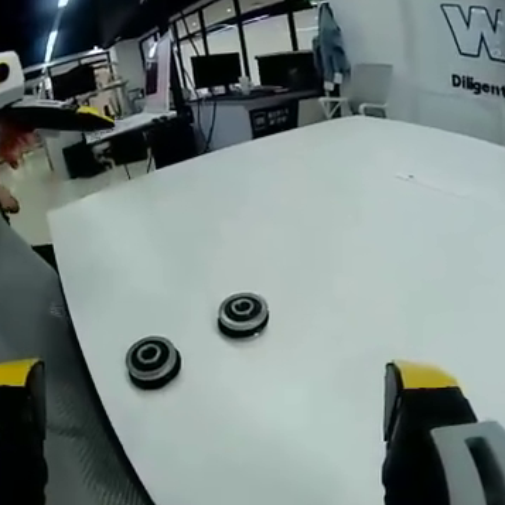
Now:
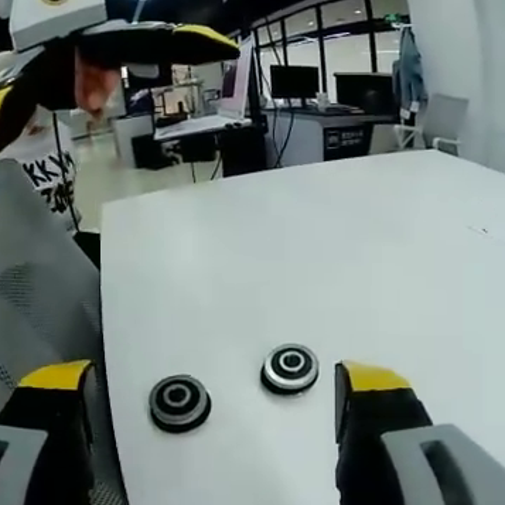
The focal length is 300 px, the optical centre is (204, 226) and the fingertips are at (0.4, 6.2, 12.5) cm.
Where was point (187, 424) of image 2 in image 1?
[163, 377]
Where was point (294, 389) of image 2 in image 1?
[249, 330]
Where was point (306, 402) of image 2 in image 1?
[262, 341]
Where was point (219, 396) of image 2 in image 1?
[186, 348]
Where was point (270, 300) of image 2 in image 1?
[216, 262]
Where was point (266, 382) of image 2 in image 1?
[224, 328]
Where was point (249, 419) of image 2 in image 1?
[216, 365]
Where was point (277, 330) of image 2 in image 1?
[226, 285]
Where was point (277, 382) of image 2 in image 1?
[233, 326]
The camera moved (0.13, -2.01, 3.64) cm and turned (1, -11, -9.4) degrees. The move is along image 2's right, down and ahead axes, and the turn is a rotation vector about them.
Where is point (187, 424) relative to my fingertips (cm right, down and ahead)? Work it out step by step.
Match in image 1: (163, 377)
Lens distortion: too large to triangulate
Estimated depth ≈ 17.0 cm
Right of the camera ≈ -1.1 cm
Down from the camera ≈ 13.3 cm
From the fingertips = (right, down, depth) - fingertips = (-1.1, 13.3, 17.0) - (0.4, 6.2, 12.5) = (-1.5, 7.1, 4.5) cm
Would the fingertips close on that exact spot? no
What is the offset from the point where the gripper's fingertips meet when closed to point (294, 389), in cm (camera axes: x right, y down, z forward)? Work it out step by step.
Match in image 1: (249, 330)
Lens distortion: too large to triangulate
Estimated depth ≈ 18.6 cm
Right of the camera ≈ 6.5 cm
Down from the camera ≈ 11.8 cm
From the fingertips = (right, down, depth) - fingertips = (6.5, 11.8, 18.6) - (0.4, 6.2, 12.5) = (6.1, 5.6, 6.1) cm
Would the fingertips close on that exact spot? no
